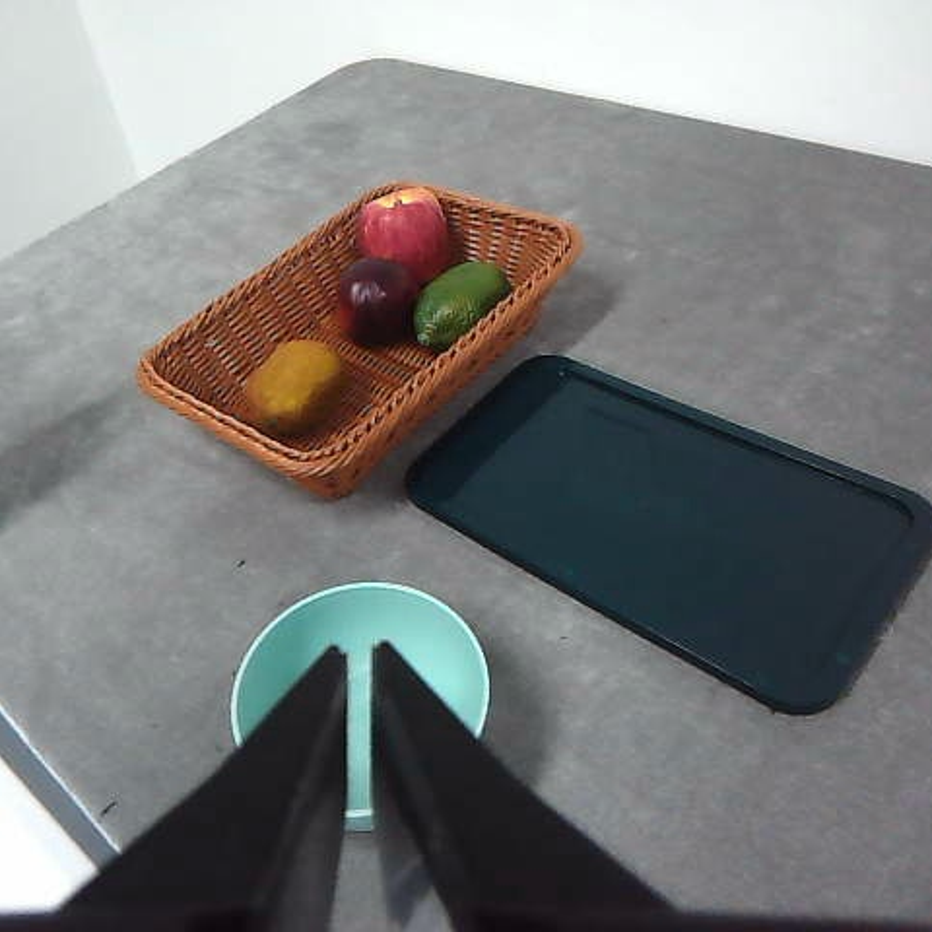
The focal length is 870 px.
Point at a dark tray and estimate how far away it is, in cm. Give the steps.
Pixel: (760, 558)
Opposite edges: (485, 400), (885, 623)
Size in the image = sqrt((885 - 485)^2 + (623 - 400)^2) = 458 px
Actual size ≈ 26.4 cm
Depth = focal length * actual size / size in the image = 870 * 26.4 / 458 = 50.1 cm
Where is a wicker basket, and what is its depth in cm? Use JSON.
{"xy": [204, 360], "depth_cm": 62.1}
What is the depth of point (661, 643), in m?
0.451
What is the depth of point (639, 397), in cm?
57.1
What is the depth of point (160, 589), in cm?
53.1
